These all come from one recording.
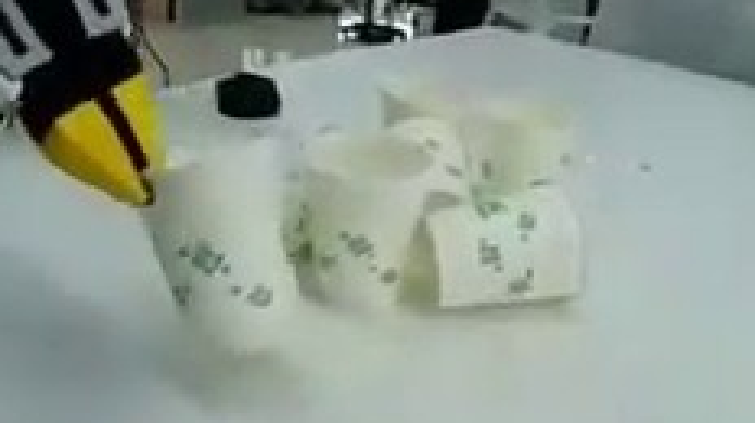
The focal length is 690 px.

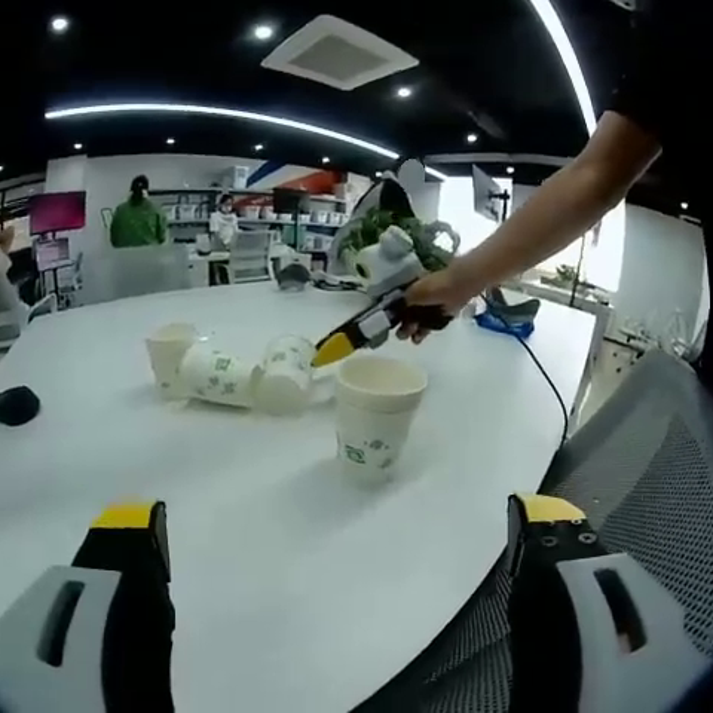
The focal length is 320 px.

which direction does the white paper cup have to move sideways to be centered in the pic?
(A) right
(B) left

(A)

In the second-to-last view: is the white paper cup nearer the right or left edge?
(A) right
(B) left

(A)

